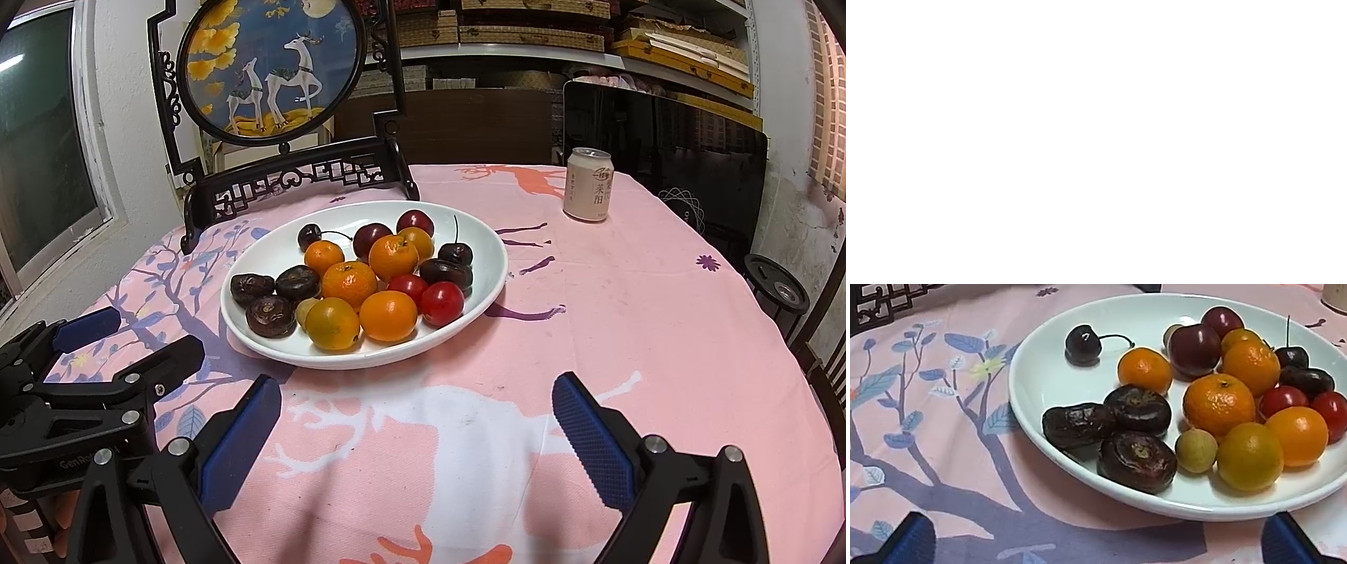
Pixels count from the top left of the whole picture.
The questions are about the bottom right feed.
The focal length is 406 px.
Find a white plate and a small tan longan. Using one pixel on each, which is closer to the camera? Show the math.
White plate: at (1031, 356), depth ≈ 29.2 cm
Small tan longan: at (1194, 449), depth ≈ 21.4 cm
Comparison: 21.4 < 29.2
Answer: small tan longan
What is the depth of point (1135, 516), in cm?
21.3
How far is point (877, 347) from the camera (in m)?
0.38
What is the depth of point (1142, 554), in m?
0.19
